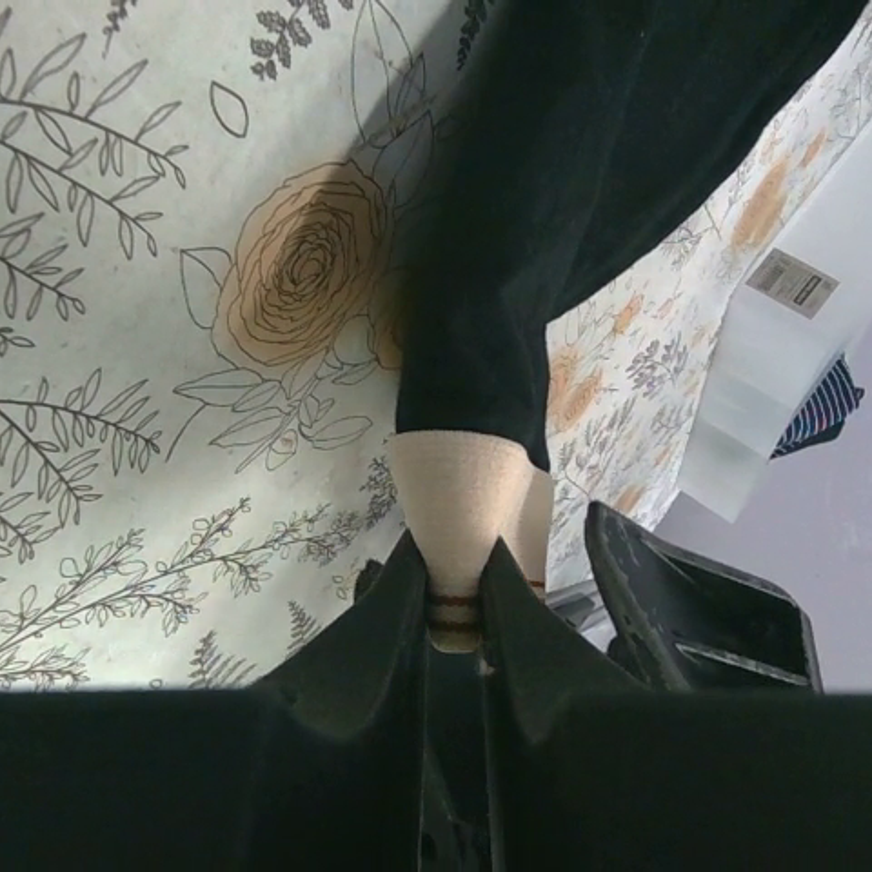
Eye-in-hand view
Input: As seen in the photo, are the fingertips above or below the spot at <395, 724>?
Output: The fingertips appear above the spot at <395, 724> in the photo.
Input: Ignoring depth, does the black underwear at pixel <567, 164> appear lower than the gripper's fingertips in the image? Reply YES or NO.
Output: NO.
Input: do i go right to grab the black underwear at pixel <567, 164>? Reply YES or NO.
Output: YES
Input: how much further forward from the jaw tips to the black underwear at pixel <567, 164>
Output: Roughly 4.8 cm ahead of the tips.
